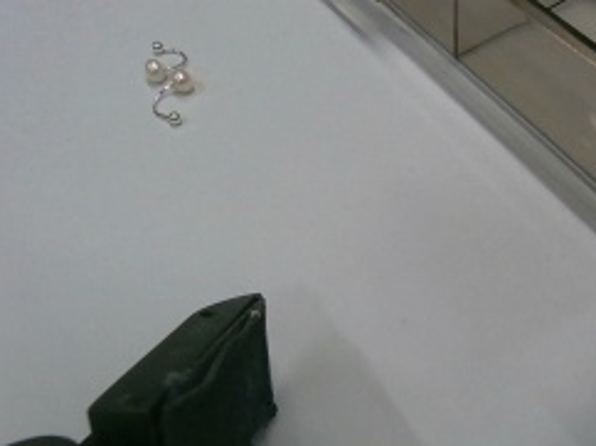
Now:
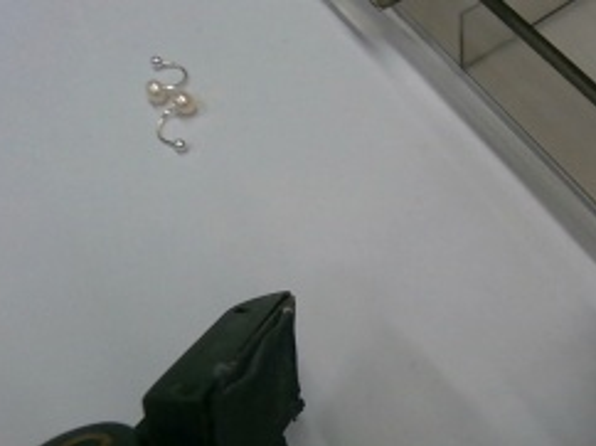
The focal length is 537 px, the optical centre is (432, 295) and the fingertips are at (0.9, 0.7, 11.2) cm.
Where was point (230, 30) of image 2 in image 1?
[232, 22]
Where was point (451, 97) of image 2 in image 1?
[445, 82]
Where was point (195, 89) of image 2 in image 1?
[194, 71]
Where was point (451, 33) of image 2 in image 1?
[445, 26]
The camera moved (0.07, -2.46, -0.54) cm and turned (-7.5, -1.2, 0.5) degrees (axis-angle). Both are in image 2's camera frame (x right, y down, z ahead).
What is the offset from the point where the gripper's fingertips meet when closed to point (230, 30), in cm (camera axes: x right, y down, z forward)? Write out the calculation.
Match in image 1: (232, 22)
Lens distortion: small
With the camera's turn undone = (232, 22) rotated by (7.5, 1.2, -0.5) degrees = (226, -69)
Disparity in y = -69 - 30 = -99 px
Pixels from centre = -69 - 295 = -364 px
Depth = (focal length * move down - pixels from centre * move ahead) / disparity = (537 * (-2.46) - (-364) * (-0.54)) / (-99) = (-1321.02 - 196.56) / (-99) = -1517.58 / (-99) = 15.3 cm
Right of the camera = (x - centre x) * depth / focal length = (230 - 432) * 15.3 / 537 = -5.8 cm
Down from the camera = (y - centre y) * depth / focal length = (30 - 295) * 15.3 / 537 = -7.6 cm
From the fingertips = (right, down, depth) - fingertips = (-5.8, -7.6, 15.3) - (0.9, 0.7, 11.2) = (-6.7, -8.3, 4.1) cm
Between the fingers? no
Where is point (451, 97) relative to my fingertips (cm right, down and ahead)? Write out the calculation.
Match in image 1: (445, 82)
Lens distortion: small
With the camera's turn undone = (445, 82) rotated by (7.5, 1.2, -0.5) degrees = (455, -5)
Disparity in y = -5 - 97 = -102 px
Pixels from centre = -5 - 295 = -300 px
Depth = (focal length * move down - pixels from centre * move ahead) / disparity = (537 * (-2.46) - (-300) * (-0.54)) / (-102) = (-1321.02 - 162) / (-102) = -1483.02 / (-102) = 14.5 cm
Right of the camera = (x - centre x) * depth / focal length = (451 - 432) * 14.5 / 537 = 0.5 cm
Down from the camera = (y - centre y) * depth / focal length = (97 - 295) * 14.5 / 537 = -5.3 cm
From the fingertips = (right, down, depth) - fingertips = (0.5, -5.3, 14.5) - (0.9, 0.7, 11.2) = (-0.4, -6.0, 3.3) cm
Between the fingers? no
